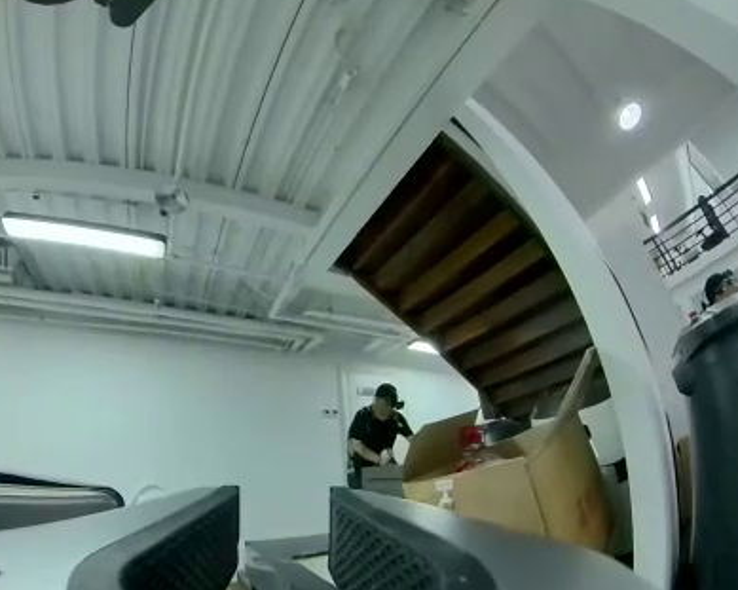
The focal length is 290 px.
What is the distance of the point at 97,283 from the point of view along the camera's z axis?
2056 mm

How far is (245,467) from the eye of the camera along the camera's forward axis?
89.49 inches

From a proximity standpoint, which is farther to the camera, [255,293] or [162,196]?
[255,293]

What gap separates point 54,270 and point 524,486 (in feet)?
11.914

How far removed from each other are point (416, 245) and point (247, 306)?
1.895 m

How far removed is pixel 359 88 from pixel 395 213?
0.879m

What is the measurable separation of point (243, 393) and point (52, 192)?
2556mm

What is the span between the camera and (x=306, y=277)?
2433 millimetres

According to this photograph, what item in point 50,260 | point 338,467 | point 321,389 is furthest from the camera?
point 321,389

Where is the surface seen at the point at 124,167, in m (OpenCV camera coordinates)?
(-1.499, -0.925, 1.393)

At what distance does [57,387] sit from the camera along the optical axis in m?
1.516

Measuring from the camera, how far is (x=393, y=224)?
217.0 cm

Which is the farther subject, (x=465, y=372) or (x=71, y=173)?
(x=465, y=372)

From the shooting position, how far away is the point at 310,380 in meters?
3.289

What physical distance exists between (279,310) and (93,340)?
1966 mm

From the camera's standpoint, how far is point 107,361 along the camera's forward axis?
6.415 ft

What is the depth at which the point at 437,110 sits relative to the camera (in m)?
1.486

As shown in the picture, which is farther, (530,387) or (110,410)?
(530,387)

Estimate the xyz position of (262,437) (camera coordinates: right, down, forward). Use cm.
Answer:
(-104.1, 146.2, 255.7)

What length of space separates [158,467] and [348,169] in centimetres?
290.8

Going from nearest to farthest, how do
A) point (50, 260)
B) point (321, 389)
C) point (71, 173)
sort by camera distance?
point (71, 173) → point (50, 260) → point (321, 389)

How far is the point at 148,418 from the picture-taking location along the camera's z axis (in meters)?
1.952

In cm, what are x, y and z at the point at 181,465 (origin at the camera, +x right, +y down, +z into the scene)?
(-163.8, 154.0, 190.7)
